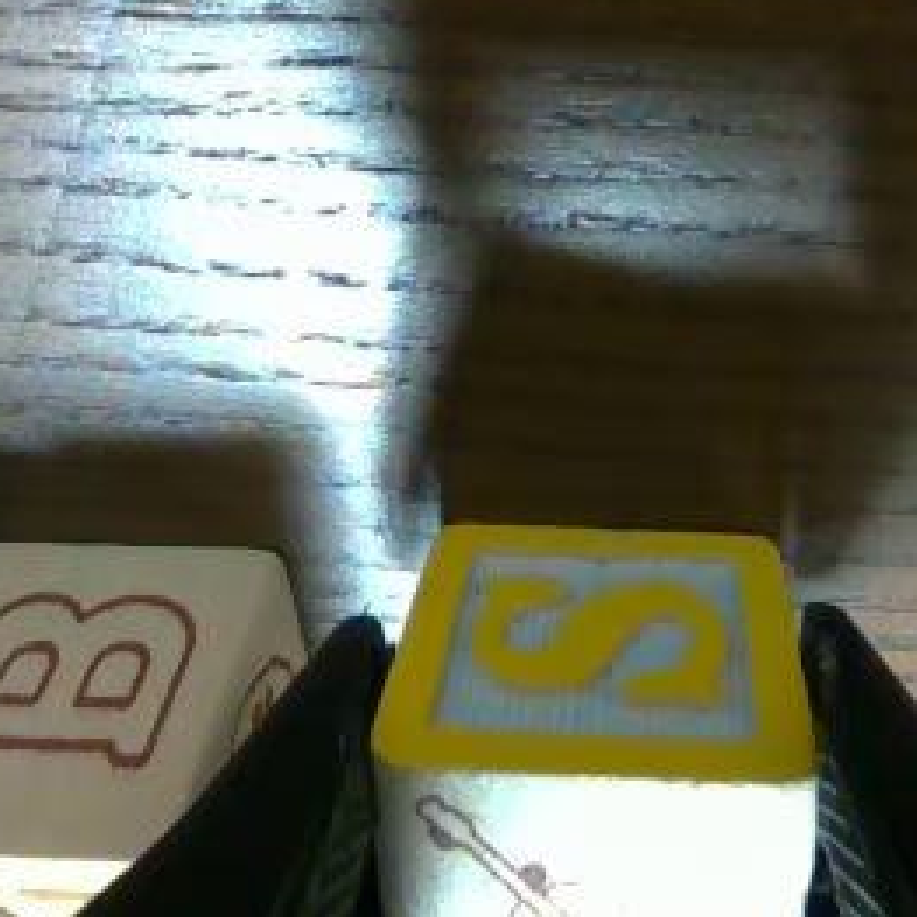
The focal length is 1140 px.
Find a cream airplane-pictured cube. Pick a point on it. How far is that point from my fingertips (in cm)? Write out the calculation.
Where the fingertips would meet: at (571, 713), depth ≈ 9.5 cm
Cream airplane-pictured cube: at (596, 754), depth ≈ 7.5 cm
Forward = object depth − fingertip depth = 7.5 − 9.5 = -2.0 cm
Right of the fingertips ≈ 0.2 cm
Down from the fingertips ≈ -0.5 cm
Distance = √(forward² + right² + down²) = √((-2.0)² + 0.2² + (-0.5)²) = 2.1 cm
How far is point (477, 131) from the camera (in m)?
0.08
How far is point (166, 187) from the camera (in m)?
0.08
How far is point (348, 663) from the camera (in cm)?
8.2
